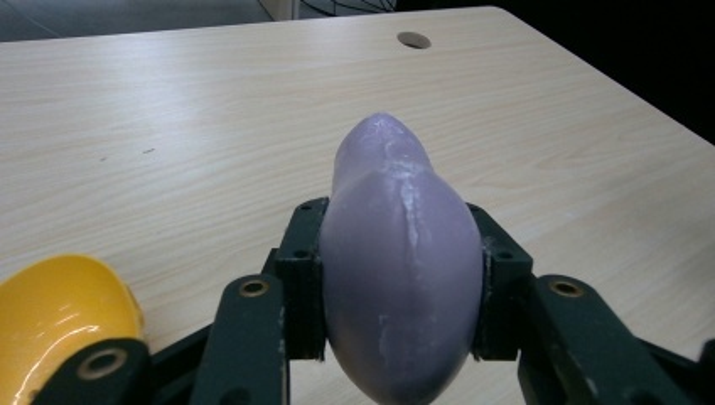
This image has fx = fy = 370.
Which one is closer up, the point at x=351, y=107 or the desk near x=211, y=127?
the desk near x=211, y=127

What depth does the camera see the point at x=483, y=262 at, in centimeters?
around 7.8 centimeters

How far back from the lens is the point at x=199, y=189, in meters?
around 0.288 meters

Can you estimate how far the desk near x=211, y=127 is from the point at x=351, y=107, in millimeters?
around 141 millimeters

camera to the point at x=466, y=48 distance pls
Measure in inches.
around 20.6 inches

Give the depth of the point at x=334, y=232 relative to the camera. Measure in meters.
around 0.075 meters

